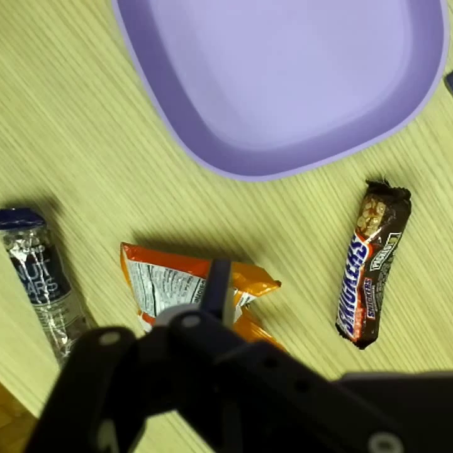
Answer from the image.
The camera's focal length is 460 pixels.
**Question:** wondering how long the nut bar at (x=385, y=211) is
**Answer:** roughly 115 millimeters

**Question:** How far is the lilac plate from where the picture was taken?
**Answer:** roughly 311 millimeters

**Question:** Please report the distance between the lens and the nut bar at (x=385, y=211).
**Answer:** roughly 308 millimeters

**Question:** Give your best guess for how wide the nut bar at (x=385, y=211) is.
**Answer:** roughly 31 millimeters

